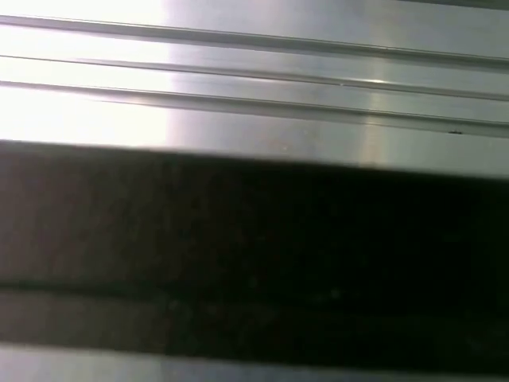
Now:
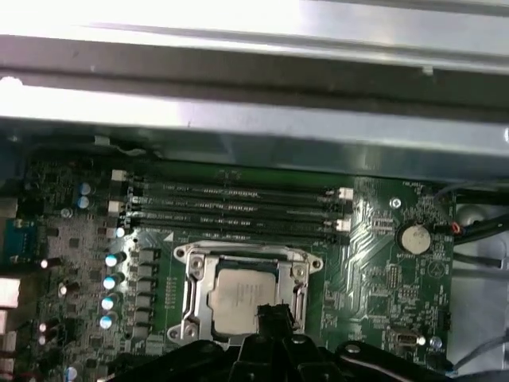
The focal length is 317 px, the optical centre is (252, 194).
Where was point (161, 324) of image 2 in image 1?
out of view
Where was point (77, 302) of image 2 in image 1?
out of view
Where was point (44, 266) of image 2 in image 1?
out of view
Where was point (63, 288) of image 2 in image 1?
out of view
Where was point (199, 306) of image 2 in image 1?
out of view
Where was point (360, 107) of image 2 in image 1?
moved
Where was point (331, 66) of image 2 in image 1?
moved
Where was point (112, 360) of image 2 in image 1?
out of view
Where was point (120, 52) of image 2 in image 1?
moved
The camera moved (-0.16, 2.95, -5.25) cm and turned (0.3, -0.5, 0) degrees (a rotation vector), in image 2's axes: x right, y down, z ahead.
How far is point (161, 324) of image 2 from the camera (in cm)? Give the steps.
Match in image 1: out of view, so can't triangulate
Depth by eye: about 21.6 cm
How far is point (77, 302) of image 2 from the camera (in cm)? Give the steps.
Match in image 1: out of view, so can't triangulate
Depth by eye: about 21.7 cm
